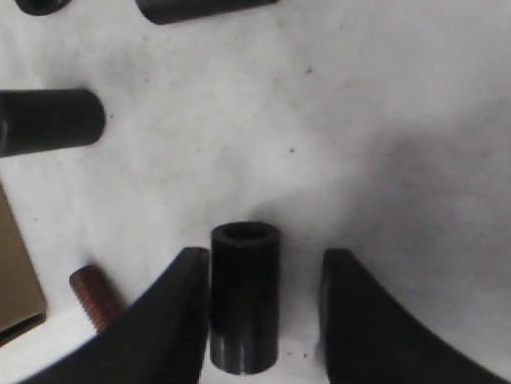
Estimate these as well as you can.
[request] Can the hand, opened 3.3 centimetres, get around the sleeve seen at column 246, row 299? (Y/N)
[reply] Y
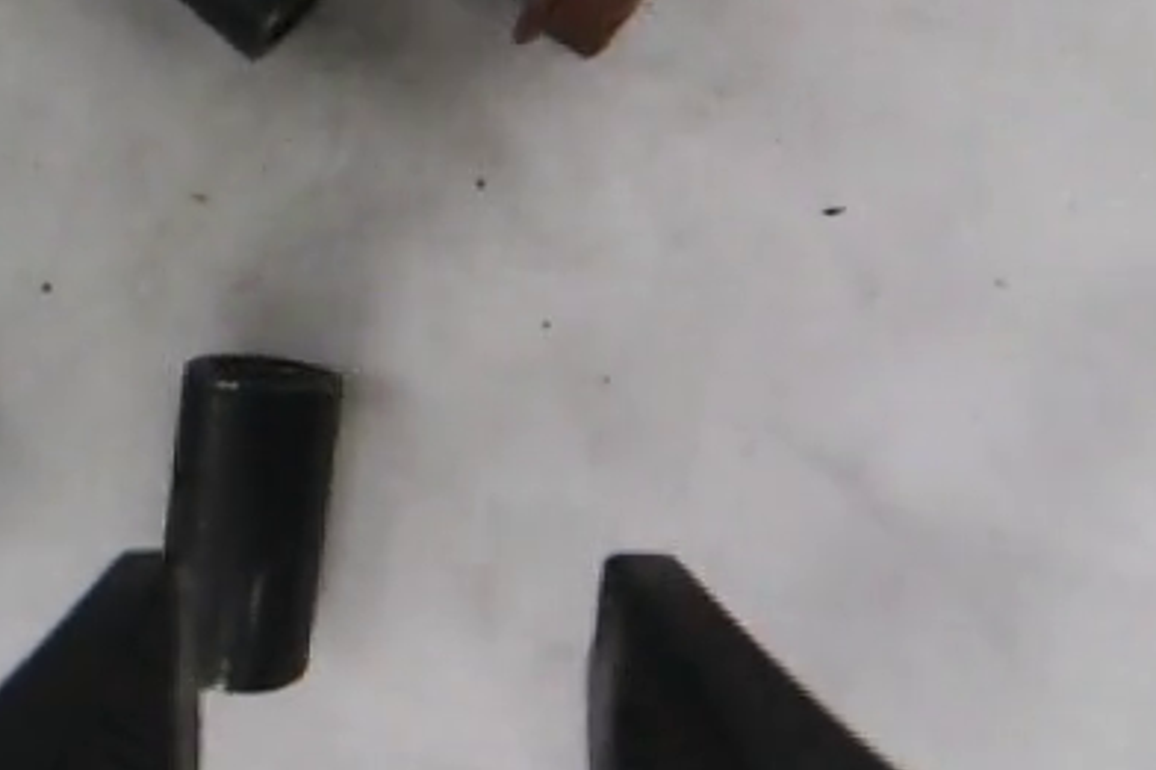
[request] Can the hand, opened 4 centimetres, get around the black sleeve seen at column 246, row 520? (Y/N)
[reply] Y
